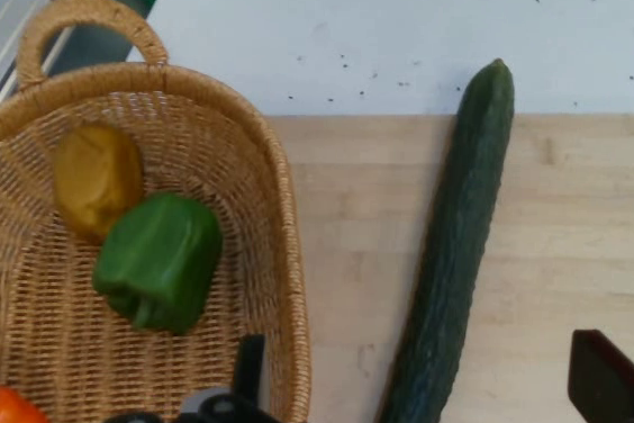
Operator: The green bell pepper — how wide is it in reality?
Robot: 7.2 centimeters
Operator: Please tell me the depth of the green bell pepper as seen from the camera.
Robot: 41.8 centimeters
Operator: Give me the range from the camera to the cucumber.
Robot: 39.3 centimeters
